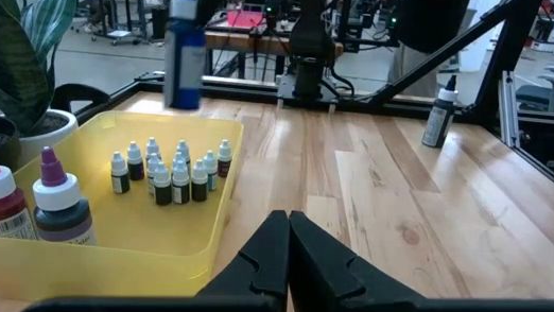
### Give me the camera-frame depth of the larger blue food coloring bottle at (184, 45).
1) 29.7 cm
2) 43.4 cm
1

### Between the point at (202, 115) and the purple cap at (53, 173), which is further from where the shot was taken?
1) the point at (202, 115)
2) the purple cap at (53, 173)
1

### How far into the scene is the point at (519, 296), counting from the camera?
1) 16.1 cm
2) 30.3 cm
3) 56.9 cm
2

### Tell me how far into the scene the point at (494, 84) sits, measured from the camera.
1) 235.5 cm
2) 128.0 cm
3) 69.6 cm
3

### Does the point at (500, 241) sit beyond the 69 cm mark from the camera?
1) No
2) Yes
1

